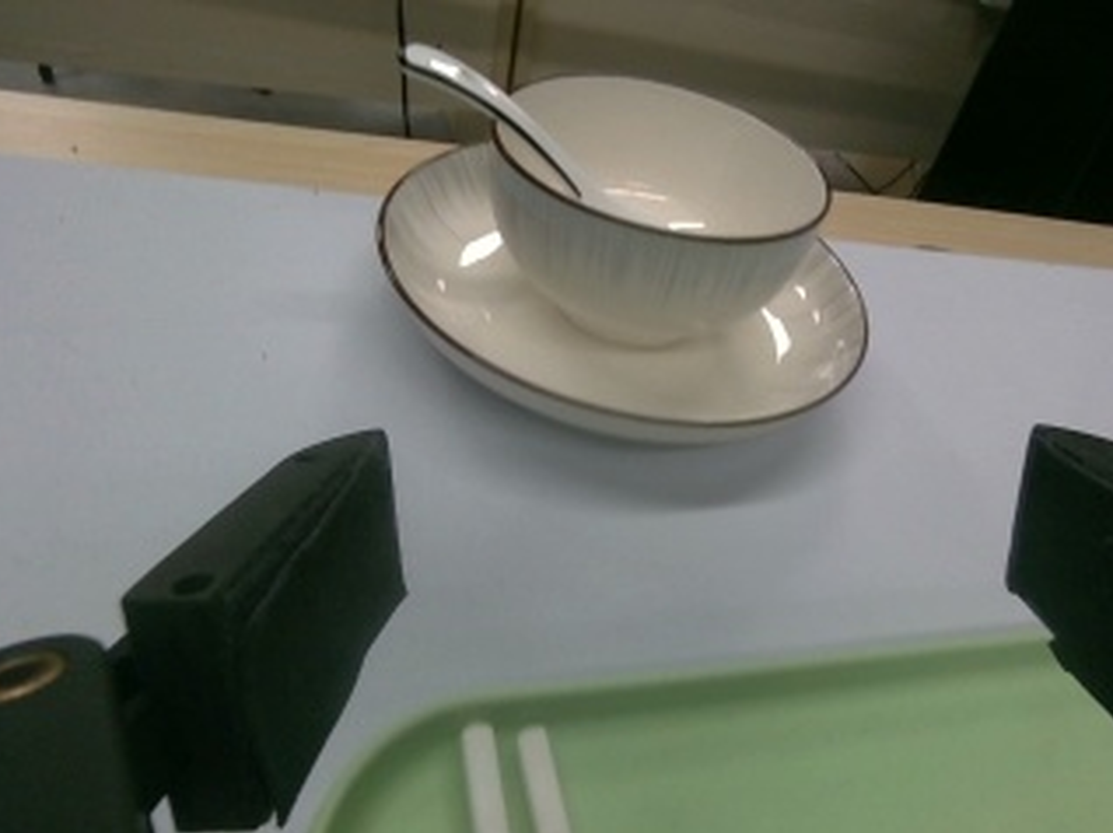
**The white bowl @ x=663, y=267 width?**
About 0.097 metres across.

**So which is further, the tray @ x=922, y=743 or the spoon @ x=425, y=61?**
The more distant is the spoon.

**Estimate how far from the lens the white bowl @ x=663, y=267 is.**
Roughly 0.219 metres.

